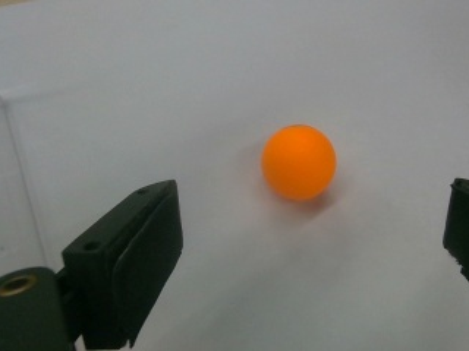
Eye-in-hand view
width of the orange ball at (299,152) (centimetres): 4
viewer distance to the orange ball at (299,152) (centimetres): 16
